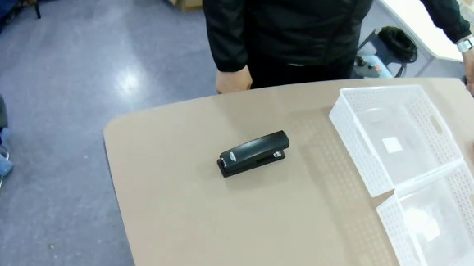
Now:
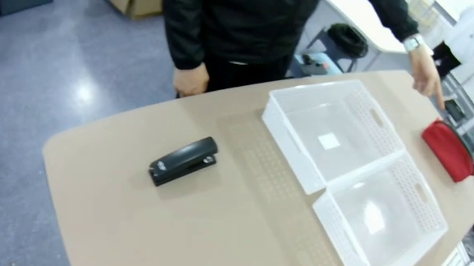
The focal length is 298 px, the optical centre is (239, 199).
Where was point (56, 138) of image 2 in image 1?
[119, 121]
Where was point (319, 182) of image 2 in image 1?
[386, 184]
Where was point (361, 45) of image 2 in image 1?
[411, 50]
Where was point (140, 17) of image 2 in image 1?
[190, 9]
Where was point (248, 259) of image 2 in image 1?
[312, 259]
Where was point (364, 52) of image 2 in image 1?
[414, 58]
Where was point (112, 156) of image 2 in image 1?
[179, 143]
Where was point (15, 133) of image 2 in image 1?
[60, 117]
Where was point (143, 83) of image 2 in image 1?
[193, 74]
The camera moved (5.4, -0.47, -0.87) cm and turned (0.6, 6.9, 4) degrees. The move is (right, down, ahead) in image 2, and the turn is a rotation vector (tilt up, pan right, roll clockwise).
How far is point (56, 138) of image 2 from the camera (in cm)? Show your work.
Same point in image 1: (119, 121)
Lens distortion: too large to triangulate
Estimated depth ≈ 45.8 cm
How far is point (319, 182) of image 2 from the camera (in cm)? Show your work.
Same point in image 1: (386, 184)
Lens distortion: too large to triangulate
Estimated depth ≈ 51.3 cm
